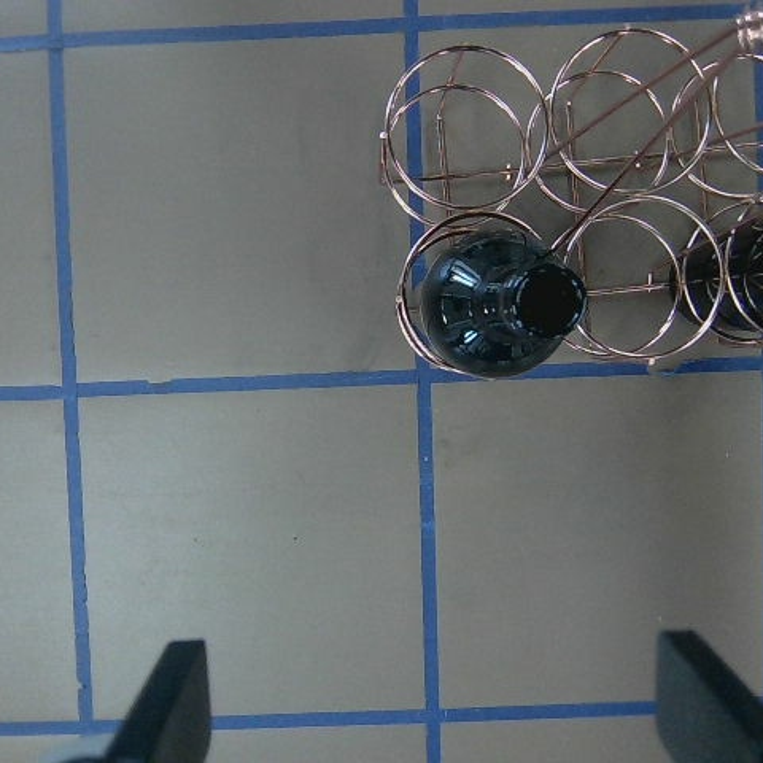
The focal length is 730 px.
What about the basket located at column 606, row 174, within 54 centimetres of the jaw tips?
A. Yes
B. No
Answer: A
